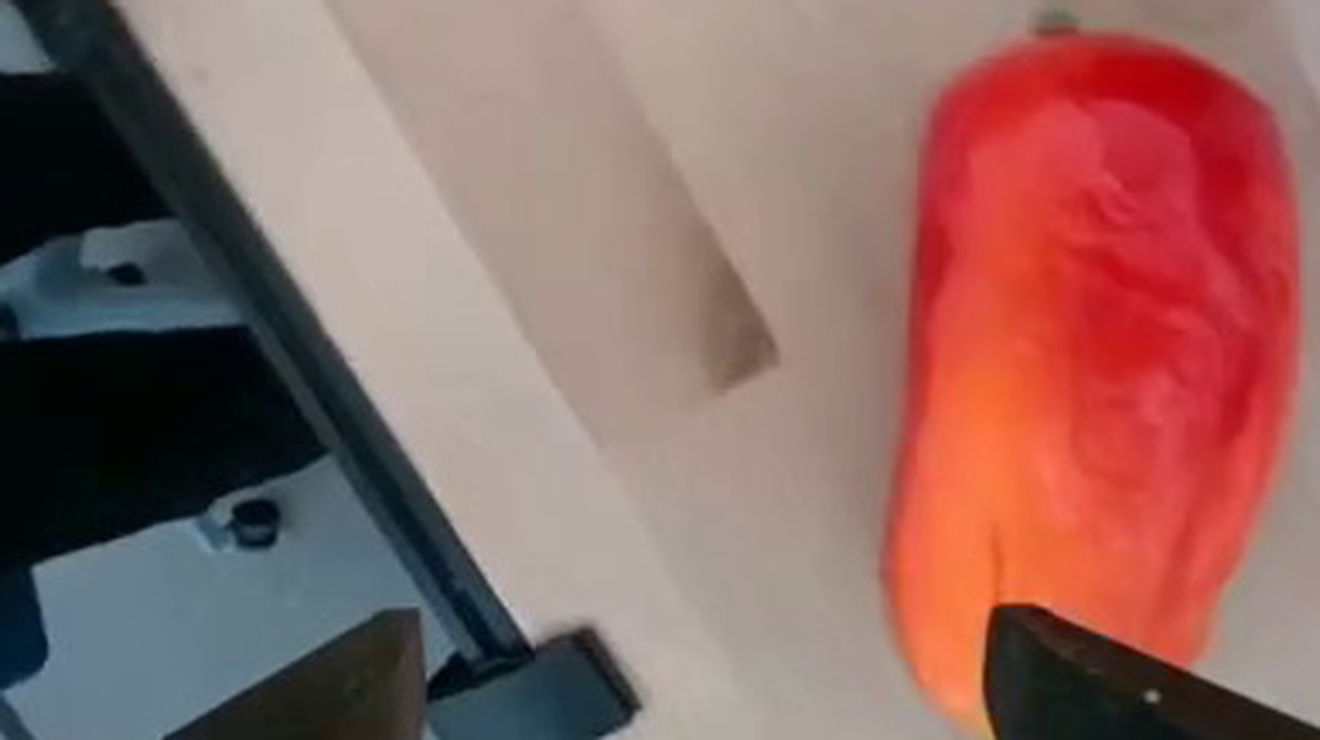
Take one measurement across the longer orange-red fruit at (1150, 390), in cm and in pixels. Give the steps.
Real span ≈ 4.9 cm
Edges: (907, 368), (1288, 403)
Span in pixels = √((1288 - 907)² + (403 - 368)²) = 383 px
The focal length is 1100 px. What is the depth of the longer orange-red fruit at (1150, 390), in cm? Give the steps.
Depth = focal length · real span / span in pixels = 1100 · 4.9 / 383 = 14.1 cm
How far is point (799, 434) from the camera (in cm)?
21.7
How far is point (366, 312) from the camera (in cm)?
24.5
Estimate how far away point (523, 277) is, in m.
0.227
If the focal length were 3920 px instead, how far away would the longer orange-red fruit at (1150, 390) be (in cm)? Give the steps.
Depth = focal length · real span / span in pixels = 3920 · 4.9 / 383 = 50.2 cm
